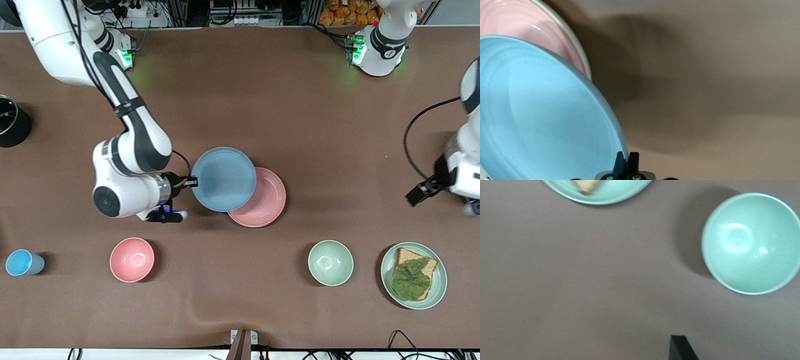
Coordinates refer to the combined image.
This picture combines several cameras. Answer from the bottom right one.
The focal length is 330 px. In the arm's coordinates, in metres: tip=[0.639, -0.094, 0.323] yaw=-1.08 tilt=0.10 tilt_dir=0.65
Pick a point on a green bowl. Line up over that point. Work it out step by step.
Green bowl: pixel (752, 243)
Going straight down, the gripper lands at: (591, 272)
Gap right in the image ≈ 0.234 m
Gap up in the image ≈ 0.041 m
Image right, in the arm's axes = (cos(yaw), sin(yaw)) = (cos(-1.08), sin(-1.08)) = (0.471, -0.882)
Image up, in the arm's axes = (-sin(yaw), cos(yaw)) = (0.882, 0.471)
Move = gap right * image right + gap up * image up = 0.234 * (0.471, -0.882) + 0.041 * (0.882, 0.471) = (0.146, -0.187) m
Target = tip + move = (0.639, -0.094) + (0.146, -0.187) = (0.785, -0.281) m
Length of the move = sqrt(0.146^2 + (-0.187)^2) = 0.237 m
Lined up to begin with (within 0.02 m)? 0.237 >= 0.02, so no
